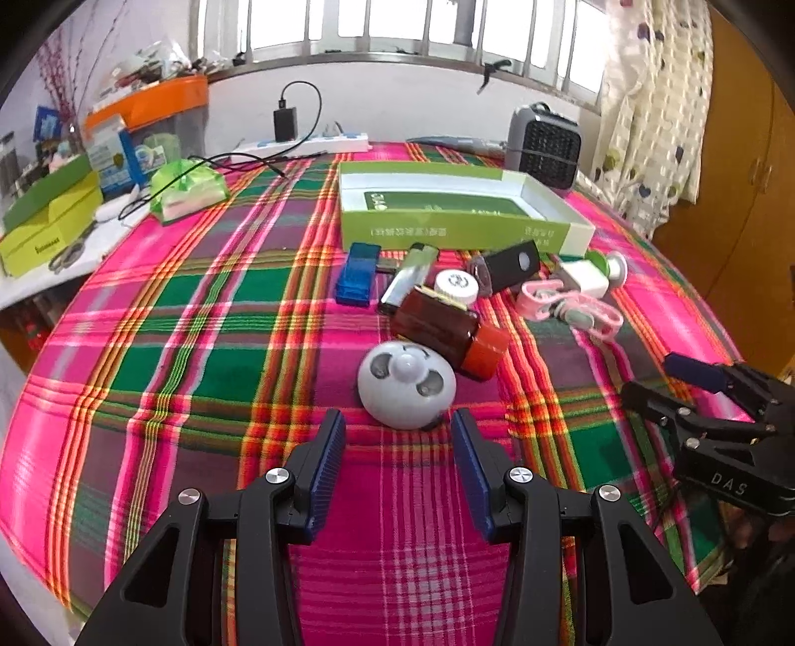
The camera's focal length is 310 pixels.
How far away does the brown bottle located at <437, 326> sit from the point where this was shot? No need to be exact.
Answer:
About 14 centimeters.
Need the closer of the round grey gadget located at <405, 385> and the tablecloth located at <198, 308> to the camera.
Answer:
The round grey gadget.
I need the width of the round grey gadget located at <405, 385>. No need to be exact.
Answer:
About 4 centimeters.
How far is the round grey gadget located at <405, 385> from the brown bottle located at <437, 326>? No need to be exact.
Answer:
About 3 centimeters.
